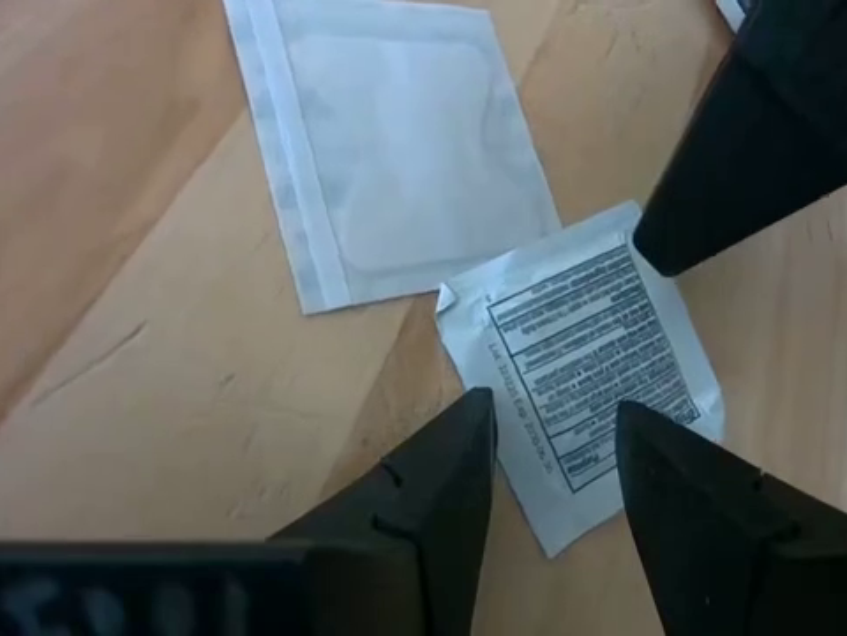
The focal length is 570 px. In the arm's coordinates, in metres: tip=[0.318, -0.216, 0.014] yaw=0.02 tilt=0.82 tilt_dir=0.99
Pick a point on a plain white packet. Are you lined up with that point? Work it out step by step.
Plain white packet: at (410, 191)
Going straight down, the gripper lands at: (539, 424)
Gap right in the image ≈ -0.027 m
Gap up in the image ≈ 0.045 m
Image right, in the arm's axes = (cos(yaw), sin(yaw)) = (cos(0.02), sin(0.02)) = (1.000, 0.020)
Image up, in the arm's axes = (-sin(yaw), cos(yaw)) = (-0.020, 1.000)
Move = gap right * image right + gap up * image up = -0.027 * (1.000, 0.020) + 0.045 * (-0.020, 1.000) = (-0.028, 0.044) m
Target = tip + move = (0.318, -0.216) + (-0.028, 0.044) = (0.290, -0.172) m
Length of the move = sqrt((-0.028)^2 + 0.044^2) = 0.052 m
Lined up (within 0.02 m)? 0.052 >= 0.02, so no
